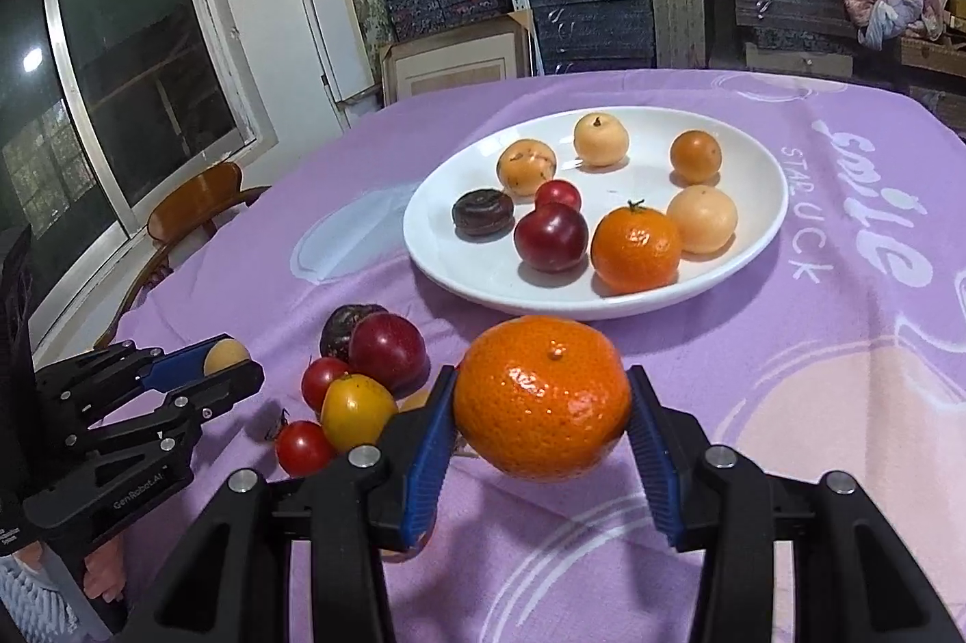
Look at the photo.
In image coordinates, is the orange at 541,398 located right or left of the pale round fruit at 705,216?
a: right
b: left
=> b
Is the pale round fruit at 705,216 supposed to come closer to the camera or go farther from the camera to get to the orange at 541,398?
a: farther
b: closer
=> b
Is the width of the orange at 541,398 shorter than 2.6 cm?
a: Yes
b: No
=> b
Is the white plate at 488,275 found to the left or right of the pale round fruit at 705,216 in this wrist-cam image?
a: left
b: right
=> a
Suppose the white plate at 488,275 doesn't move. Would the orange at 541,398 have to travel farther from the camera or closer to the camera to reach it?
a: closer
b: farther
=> b
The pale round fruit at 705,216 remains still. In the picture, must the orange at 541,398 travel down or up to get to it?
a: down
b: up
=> b
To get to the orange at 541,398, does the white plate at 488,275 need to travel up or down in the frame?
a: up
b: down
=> b
